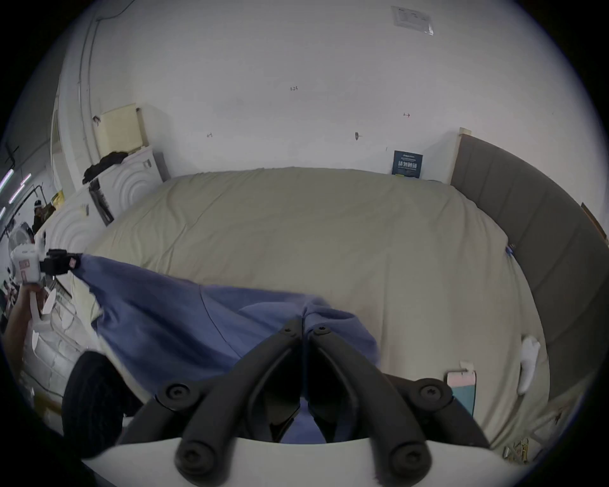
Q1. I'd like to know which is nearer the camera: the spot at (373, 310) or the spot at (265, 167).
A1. spot at (373, 310)

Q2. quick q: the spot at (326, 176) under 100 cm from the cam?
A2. yes

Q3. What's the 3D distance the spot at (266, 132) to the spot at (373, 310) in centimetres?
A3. 108.9

